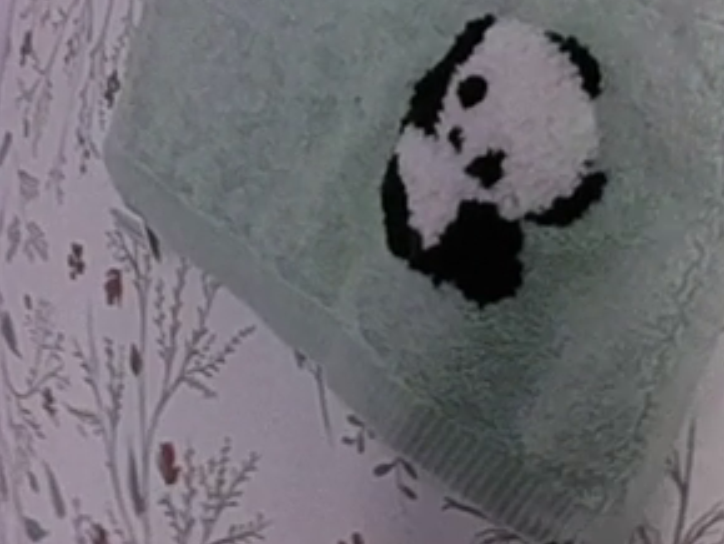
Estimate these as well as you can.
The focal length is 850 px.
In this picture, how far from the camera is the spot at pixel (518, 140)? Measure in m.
Approx. 0.181 m
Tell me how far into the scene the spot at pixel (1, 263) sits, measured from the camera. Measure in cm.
Approx. 43.0 cm
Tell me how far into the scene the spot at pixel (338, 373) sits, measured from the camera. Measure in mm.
Approx. 223 mm
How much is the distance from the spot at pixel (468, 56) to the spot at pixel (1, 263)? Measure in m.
Approx. 0.326 m
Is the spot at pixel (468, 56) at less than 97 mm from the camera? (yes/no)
No
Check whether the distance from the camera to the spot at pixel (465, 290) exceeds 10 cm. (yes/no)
Yes
